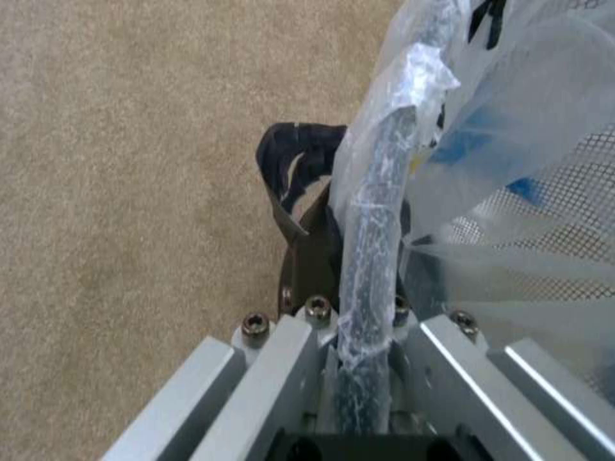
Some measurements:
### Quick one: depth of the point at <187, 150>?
38.6 cm.

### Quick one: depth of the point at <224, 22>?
44.8 cm.

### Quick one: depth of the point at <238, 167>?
39.9 cm.

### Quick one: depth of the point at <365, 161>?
9.7 cm.

